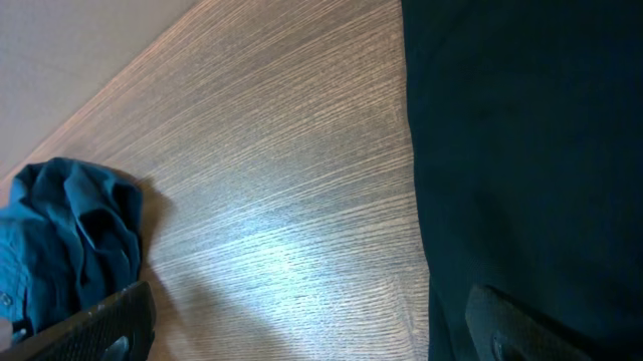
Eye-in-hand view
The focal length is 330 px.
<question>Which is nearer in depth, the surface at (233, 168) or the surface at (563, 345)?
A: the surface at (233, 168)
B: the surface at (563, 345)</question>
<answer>B: the surface at (563, 345)</answer>
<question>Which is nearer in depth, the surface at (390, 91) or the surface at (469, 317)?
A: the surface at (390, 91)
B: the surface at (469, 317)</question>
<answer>B: the surface at (469, 317)</answer>
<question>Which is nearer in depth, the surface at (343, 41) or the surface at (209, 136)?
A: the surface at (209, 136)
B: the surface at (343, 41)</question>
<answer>B: the surface at (343, 41)</answer>
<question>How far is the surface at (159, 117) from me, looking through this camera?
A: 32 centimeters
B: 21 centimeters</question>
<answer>A: 32 centimeters</answer>
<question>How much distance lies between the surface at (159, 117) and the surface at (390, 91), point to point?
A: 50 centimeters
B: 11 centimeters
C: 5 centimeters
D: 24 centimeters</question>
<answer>D: 24 centimeters</answer>
